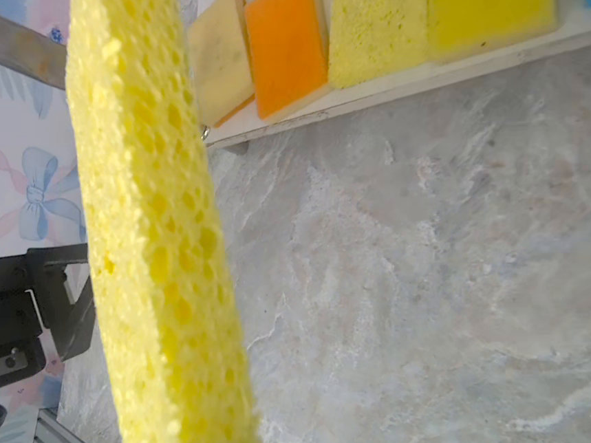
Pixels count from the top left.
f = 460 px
measured depth of the spot at pixel (411, 288): 402 mm
the spot at pixel (210, 234) depth: 81 mm
range to the spot at pixel (530, 396): 344 mm
the spot at pixel (533, 63) depth estimate: 383 mm
camera-to-spot at pixel (256, 305) distance: 490 mm
depth to the spot at pixel (171, 144): 80 mm
camera-to-spot at pixel (470, 124) distance: 400 mm
point-to-point distance the spot at pixel (256, 305)–the spot at pixel (470, 124): 252 mm
